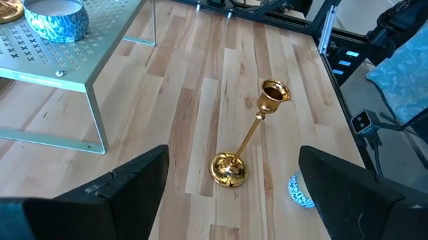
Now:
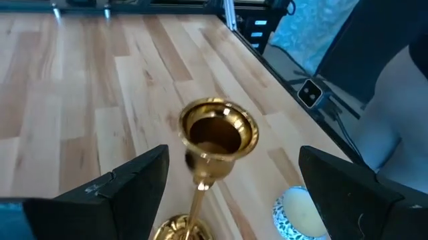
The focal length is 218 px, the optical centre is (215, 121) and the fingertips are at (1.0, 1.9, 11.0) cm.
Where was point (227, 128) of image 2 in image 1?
[278, 94]
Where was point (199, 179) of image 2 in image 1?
[258, 113]
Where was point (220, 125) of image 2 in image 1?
[275, 93]
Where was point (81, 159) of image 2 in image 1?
[189, 101]
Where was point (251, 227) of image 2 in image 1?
[272, 180]
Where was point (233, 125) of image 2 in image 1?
[281, 93]
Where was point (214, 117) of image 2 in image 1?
[274, 88]
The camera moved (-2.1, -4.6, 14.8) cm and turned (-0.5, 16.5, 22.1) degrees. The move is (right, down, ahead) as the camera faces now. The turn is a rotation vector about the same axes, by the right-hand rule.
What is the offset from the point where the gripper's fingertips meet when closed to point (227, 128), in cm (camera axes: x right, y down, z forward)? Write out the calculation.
Match in image 1: (278, 94)
Lens distortion: small
With the camera's turn undone = (278, 94) rotated by (0.5, -16.5, -22.1) degrees = (201, 84)
Shift in y = 84 - 128 = -44 px
Pixels from centre = 84 - 121 = -37 px
Depth = (focal length * move down - pixels from centre * move ahead) / shift = (218 * (-4.6) - (-37) * 14.8) / (-44) = (-1002.8 - (-547.6)) / (-44) = -455.2 / (-44) = 10.3 cm
Right of the camera = (x - centre x) * depth / focal length = (227 - 215) * 10.3 / 218 = 0.6 cm
Down from the camera = (y - centre y) * depth / focal length = (128 - 121) * 10.3 / 218 = 0.3 cm
From the fingertips = (right, down, depth) - fingertips = (0.6, 0.3, 10.3) - (1.0, 1.9, 11.0) = (-0.4, -1.6, -0.7) cm
Between the fingers? maybe
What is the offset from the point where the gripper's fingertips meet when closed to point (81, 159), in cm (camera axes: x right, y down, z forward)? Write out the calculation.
Match in image 1: (189, 101)
Lens distortion: small
With the camera's turn undone = (189, 101) rotated by (0.5, -16.5, -22.1) degrees = (116, 122)
Shift in y = 122 - 159 = -37 px
Pixels from centre = 122 - 121 = 1 px
Depth = (focal length * move down - pixels from centre * move ahead) / shift = (218 * (-4.6) - 1 * 14.8) / (-37) = (-1002.8 - 14.8) / (-37) = -1017.6 / (-37) = 27.5 cm
Right of the camera ≈ -17.2 cm
Down from the camera ≈ 4.7 cm
From the fingertips = (right, down, depth) - fingertips = (-17.2, 4.7, 27.5) - (1.0, 1.9, 11.0) = (-18.2, 2.8, 16.5) cm
Between the fingers? no
